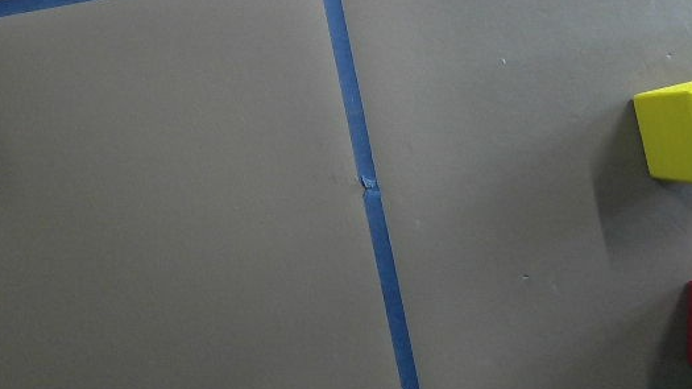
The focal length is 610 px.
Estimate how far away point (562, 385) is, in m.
0.347
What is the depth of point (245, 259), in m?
0.335
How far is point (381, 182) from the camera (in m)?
0.342
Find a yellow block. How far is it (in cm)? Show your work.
Location: (683, 118)
Edges: (681, 83), (681, 181)
Span in pixels = 181 - 83 = 98 px
Physical span ≈ 5.2 cm
Distance from the camera = focal length · physical span / span in pixels = 610 · 5.2 / 98 = 32.4 cm
